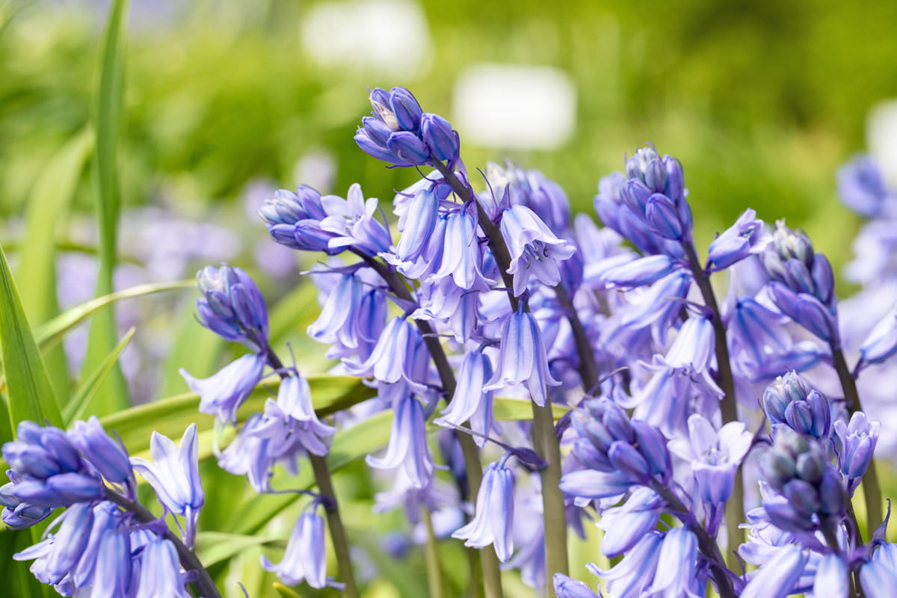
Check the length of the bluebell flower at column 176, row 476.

Approximately 2.2cm

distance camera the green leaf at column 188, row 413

Approximately 29.0cm

